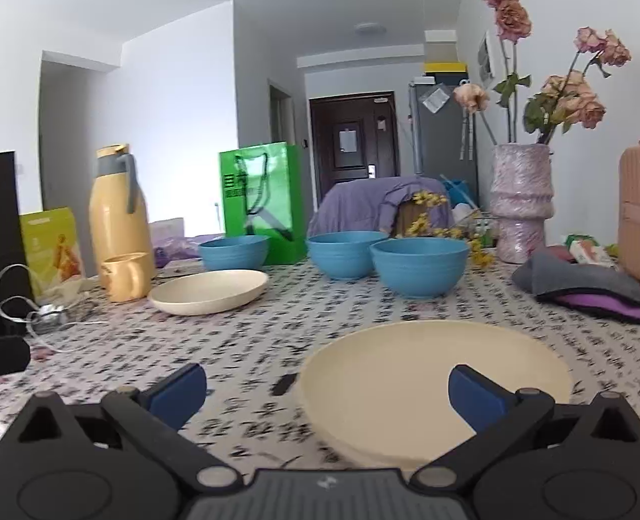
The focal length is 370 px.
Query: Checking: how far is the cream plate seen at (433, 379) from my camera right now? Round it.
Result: ~0.29 m.
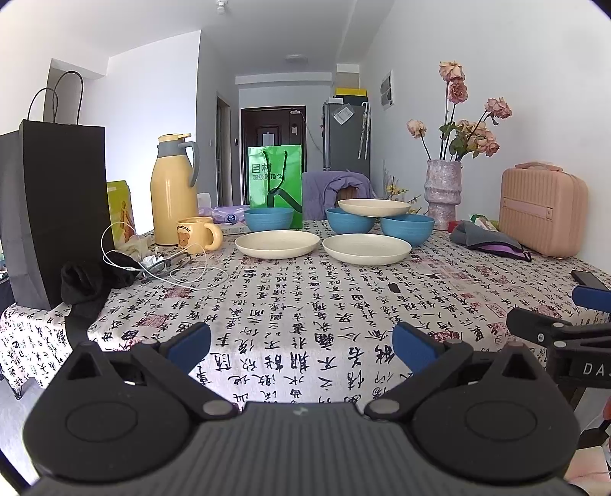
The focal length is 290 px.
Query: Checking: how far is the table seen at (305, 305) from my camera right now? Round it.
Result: ~0.39 m.
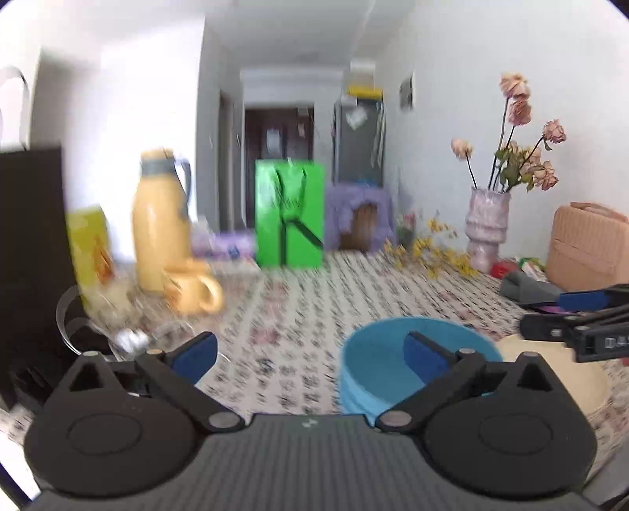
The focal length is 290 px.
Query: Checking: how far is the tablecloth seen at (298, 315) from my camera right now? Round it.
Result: ~0.52 m.
